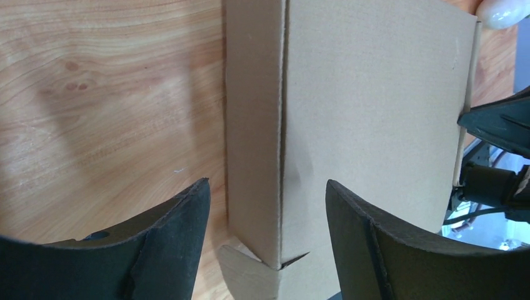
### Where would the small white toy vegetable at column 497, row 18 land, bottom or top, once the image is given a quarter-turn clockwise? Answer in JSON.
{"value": "bottom"}

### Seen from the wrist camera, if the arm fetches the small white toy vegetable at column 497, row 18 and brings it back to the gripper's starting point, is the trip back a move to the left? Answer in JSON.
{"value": "yes"}

